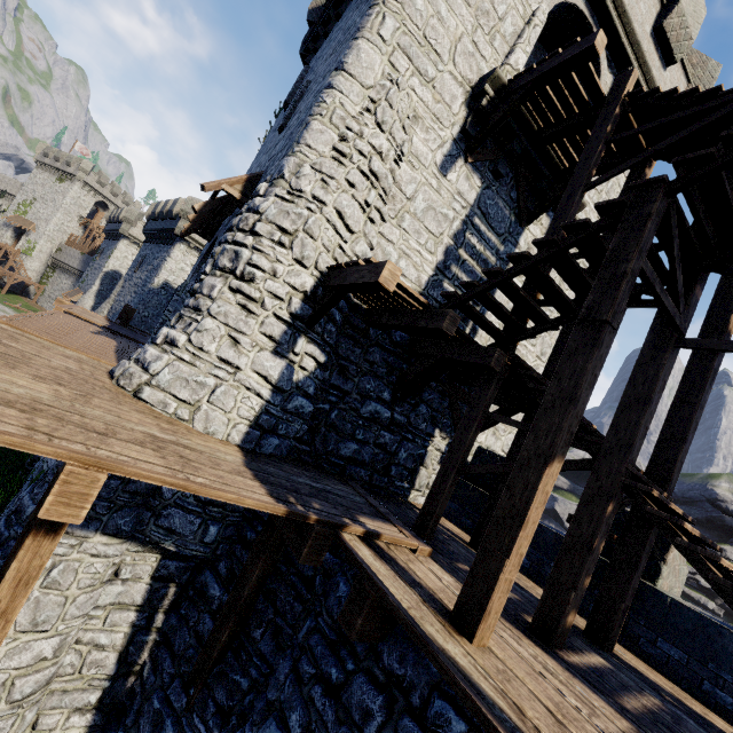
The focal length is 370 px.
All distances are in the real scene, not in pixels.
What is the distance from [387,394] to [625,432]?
444 centimetres

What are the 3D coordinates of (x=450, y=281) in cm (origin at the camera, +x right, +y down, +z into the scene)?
(205, -208, 893)

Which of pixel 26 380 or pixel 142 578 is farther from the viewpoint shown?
pixel 142 578

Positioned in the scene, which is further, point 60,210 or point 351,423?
point 60,210

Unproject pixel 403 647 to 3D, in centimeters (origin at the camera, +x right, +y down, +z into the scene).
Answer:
(37, 278, 362)

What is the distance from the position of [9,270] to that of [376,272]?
247ft

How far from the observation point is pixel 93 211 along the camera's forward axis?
66.2 metres

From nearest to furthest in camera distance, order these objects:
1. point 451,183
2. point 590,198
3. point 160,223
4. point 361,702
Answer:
point 361,702
point 451,183
point 590,198
point 160,223

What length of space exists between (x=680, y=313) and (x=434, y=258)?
16.4 feet

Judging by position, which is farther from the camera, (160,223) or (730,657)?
(160,223)

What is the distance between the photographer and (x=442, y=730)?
10.1ft

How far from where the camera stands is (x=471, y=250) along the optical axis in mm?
9117

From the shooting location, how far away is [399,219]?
26.0ft

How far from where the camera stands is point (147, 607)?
5625mm

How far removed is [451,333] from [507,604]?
12.8 ft

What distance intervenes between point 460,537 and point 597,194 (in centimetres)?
1103

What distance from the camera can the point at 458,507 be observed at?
356 inches

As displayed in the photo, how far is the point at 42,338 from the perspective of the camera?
6688 mm

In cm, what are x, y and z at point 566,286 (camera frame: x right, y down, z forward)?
(618, -246, 1134)

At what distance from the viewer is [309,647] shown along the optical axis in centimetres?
416

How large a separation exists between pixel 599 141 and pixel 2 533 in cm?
1162

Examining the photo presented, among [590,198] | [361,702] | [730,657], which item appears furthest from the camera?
[590,198]

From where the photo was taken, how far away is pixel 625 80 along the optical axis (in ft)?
23.9
